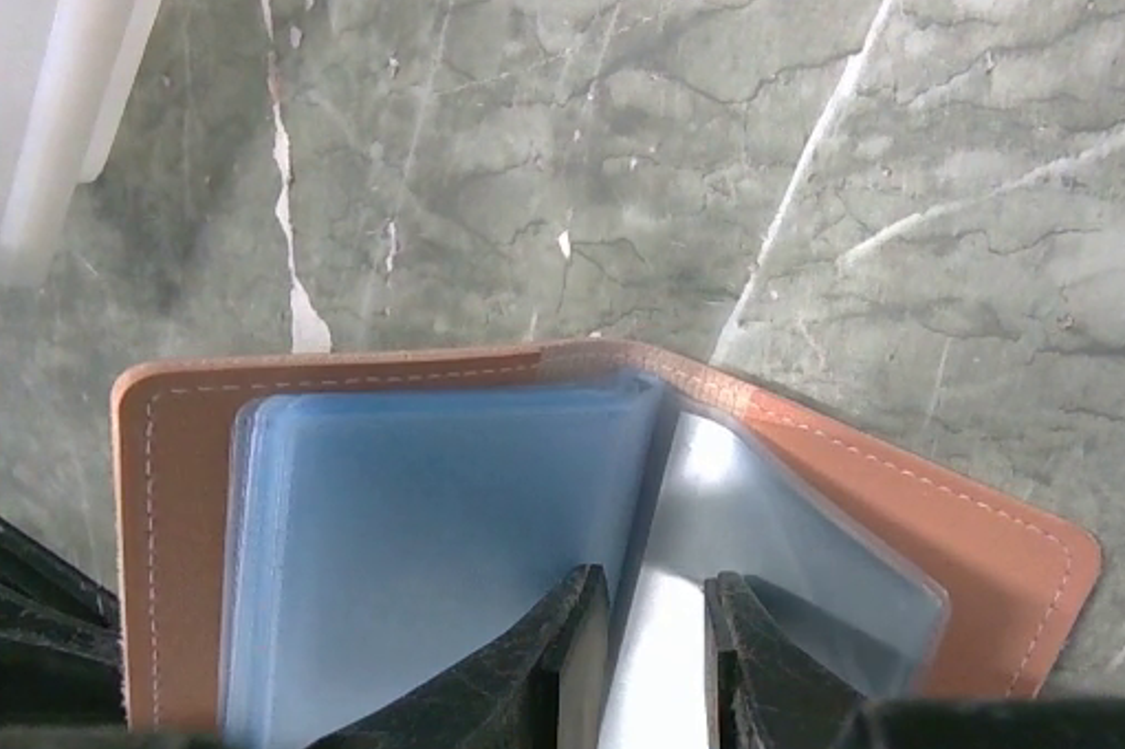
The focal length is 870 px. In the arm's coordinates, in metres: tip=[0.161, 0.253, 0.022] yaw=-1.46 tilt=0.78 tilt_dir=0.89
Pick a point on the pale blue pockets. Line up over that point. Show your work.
Pale blue pockets: at (410, 556)
Going straight down, the gripper lands at: (697, 561)
Gap right in the picture ≈ -0.021 m
Gap up in the picture ≈ 0.013 m
Picture right, in the arm's axes = (cos(yaw), sin(yaw)) = (cos(-1.46), sin(-1.46)) = (0.111, -0.994)
Picture up, in the arm's axes = (-sin(yaw), cos(yaw)) = (0.994, 0.111)
Move = gap right × picture right + gap up × picture up = -0.021 × (0.111, -0.994) + 0.013 × (0.994, 0.111) = (0.011, 0.022) m
Goal = tip + move = (0.161, 0.253) + (0.011, 0.022) = (0.172, 0.275) m
Length of the move = √(0.011² + 0.022²) = 0.025 m
Lined up to begin with (within 0.02 m)? 0.025 ≥ 0.02, so no
